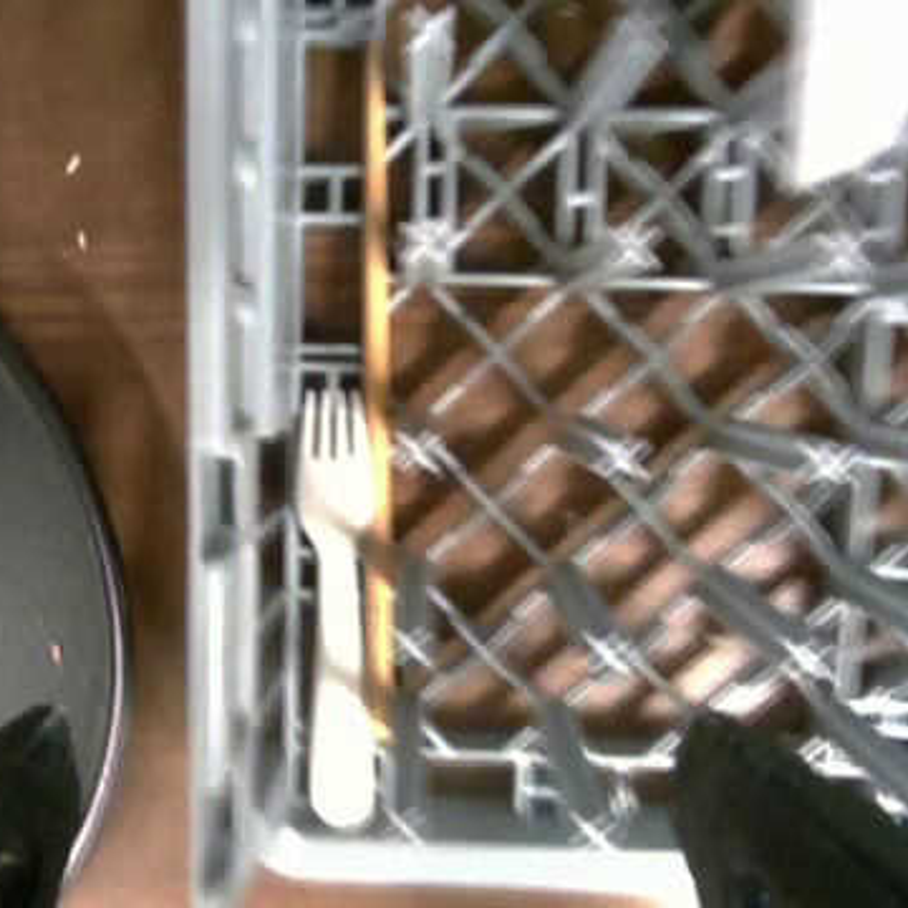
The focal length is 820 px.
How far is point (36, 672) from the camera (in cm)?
32.7
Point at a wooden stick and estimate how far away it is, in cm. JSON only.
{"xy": [377, 203], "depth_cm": 27.8}
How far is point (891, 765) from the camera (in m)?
0.26
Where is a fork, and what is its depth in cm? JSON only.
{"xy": [331, 457], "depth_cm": 28.8}
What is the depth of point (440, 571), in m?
0.31
